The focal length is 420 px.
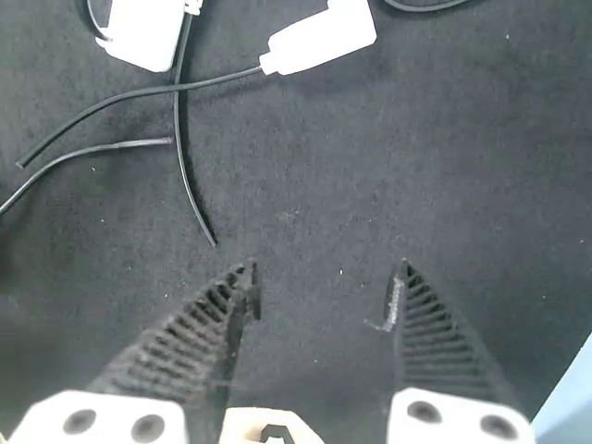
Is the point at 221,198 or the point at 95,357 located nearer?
the point at 221,198

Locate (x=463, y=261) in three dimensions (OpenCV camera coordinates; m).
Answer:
(0.104, 0.027, 0.252)

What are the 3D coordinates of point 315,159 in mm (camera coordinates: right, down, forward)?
(14, -32, 236)

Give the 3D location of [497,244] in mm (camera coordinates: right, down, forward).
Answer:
(122, 17, 249)

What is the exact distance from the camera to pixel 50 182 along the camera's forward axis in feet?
0.789

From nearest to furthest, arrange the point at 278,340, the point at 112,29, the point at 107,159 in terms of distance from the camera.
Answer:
1. the point at 112,29
2. the point at 107,159
3. the point at 278,340

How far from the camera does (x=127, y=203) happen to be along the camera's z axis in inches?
9.60

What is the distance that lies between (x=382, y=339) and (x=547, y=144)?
0.148 m

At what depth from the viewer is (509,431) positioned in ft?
0.235

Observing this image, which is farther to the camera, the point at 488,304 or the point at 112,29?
the point at 488,304

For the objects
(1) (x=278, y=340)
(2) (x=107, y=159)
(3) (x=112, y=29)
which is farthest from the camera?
(1) (x=278, y=340)

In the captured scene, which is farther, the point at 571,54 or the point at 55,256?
the point at 55,256

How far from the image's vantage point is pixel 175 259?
0.829 feet

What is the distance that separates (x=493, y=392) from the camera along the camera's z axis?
0.264ft

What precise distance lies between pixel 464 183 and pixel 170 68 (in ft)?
0.571

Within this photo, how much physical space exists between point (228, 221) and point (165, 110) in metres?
0.071

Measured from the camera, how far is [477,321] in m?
0.263

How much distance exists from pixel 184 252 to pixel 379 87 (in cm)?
14.6

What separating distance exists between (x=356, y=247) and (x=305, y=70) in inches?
4.11

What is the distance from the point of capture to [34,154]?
0.771 feet

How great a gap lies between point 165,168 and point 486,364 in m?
0.197

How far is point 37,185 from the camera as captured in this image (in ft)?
0.791

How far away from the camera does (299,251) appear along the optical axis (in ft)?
0.824
